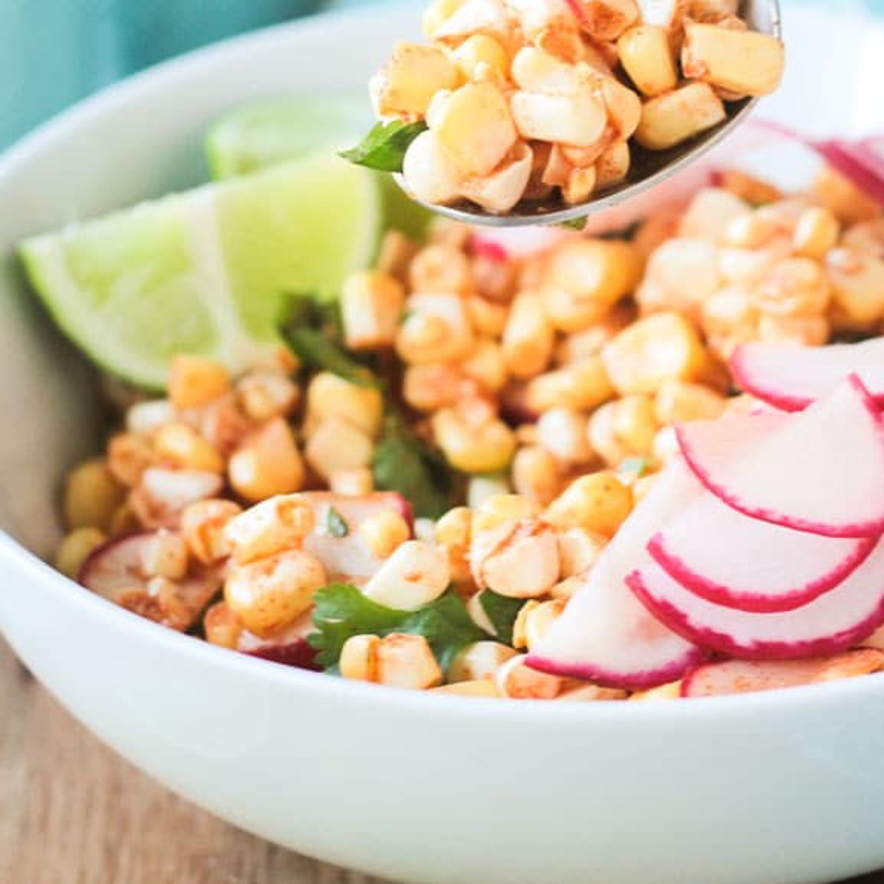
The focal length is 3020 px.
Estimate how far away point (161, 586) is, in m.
0.367
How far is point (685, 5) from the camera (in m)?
0.357
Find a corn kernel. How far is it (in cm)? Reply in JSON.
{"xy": [654, 353], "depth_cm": 39.2}
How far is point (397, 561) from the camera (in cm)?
35.6
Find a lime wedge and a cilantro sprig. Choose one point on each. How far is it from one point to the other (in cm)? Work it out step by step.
Lime wedge: pixel (207, 265), depth: about 41.2 cm
Cilantro sprig: pixel (386, 622), depth: about 35.3 cm
Offset in the image plane: about 4.8 cm
Depth offset = 41.2 - 35.3 = 5.9 cm
Total distance = sqrt(offset in the image plane^2 + depth offset^2) = sqrt(4.8^2 + 5.9^2) = 7.6 cm
